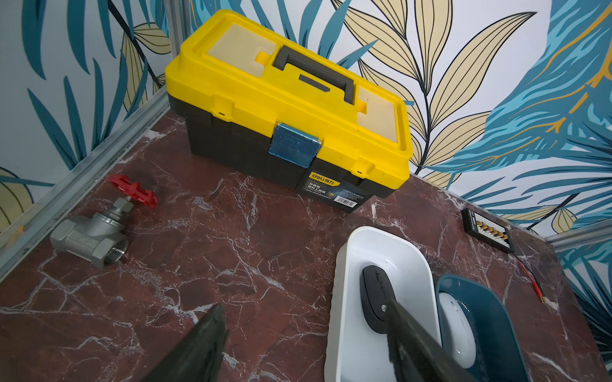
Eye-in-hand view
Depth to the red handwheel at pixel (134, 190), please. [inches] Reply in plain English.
The range from the camera to the red handwheel at pixel (134, 190) is 10.8 in.
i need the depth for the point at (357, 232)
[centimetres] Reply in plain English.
The camera sees the point at (357, 232) at a depth of 36.0 cm.
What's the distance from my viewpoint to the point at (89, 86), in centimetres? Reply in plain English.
Seen from the camera, the point at (89, 86) lies at a depth of 33.2 cm.
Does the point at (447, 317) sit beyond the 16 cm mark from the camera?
yes
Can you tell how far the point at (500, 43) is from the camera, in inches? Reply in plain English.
In this image, the depth of the point at (500, 43) is roughly 14.8 in.
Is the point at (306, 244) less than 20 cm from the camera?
no
